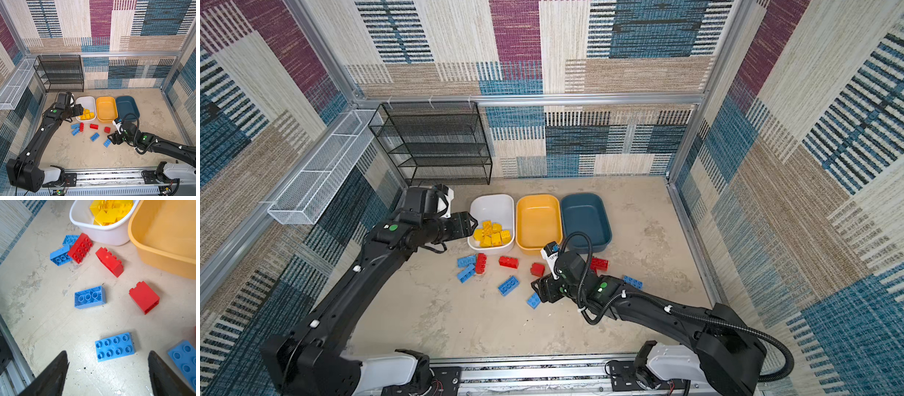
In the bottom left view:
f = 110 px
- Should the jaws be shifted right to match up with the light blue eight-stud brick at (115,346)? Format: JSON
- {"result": true}
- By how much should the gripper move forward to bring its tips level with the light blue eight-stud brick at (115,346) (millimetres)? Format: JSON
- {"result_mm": 68}
